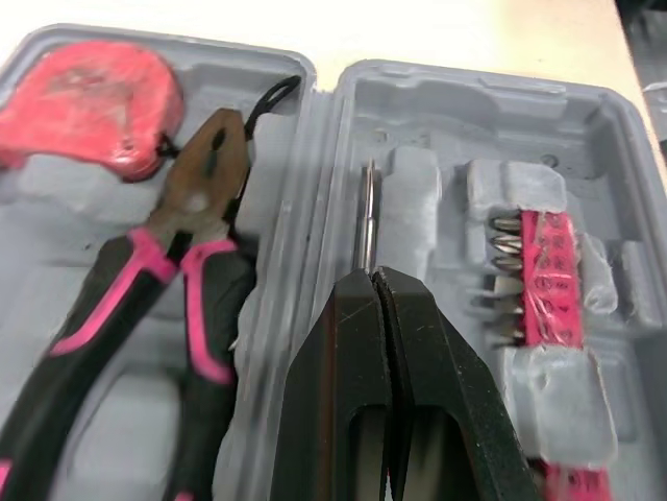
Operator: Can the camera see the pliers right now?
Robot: Yes.
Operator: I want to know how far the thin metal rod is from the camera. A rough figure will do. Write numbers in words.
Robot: Fourteen centimetres.
